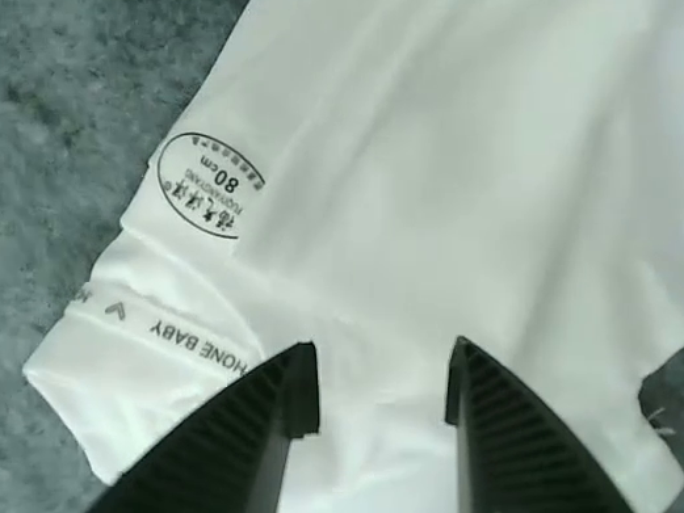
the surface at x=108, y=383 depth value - 17.9 cm.
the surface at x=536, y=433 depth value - 9.9 cm.
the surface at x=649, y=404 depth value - 18.7 cm.
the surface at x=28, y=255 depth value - 18.5 cm.
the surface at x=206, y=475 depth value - 9.2 cm.
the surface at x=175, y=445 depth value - 9.8 cm.
